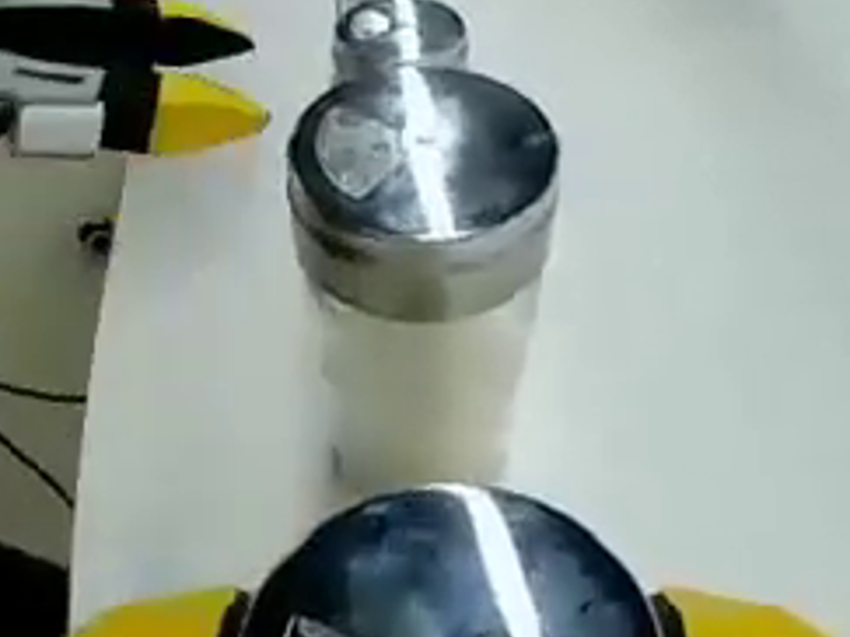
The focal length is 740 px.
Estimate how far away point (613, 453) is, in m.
0.233
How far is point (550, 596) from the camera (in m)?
0.087
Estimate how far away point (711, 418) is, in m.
0.242
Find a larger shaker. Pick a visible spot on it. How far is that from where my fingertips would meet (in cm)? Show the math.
Where the fingertips would meet: at (511, 566), depth: about 12.8 cm
Larger shaker: at (425, 173), depth: about 13.7 cm
Ahead = object depth - fingertip depth = 13.7 - 12.8 = 0.9 cm
Right of the fingertips: about -1.6 cm
Down from the fingertips: about -7.3 cm
Straight-line distance = sqrt(ahead^2 + right^2 + down^2) = sqrt(0.9^2 + (-1.6)^2 + (-7.3)^2) = 7.5 cm
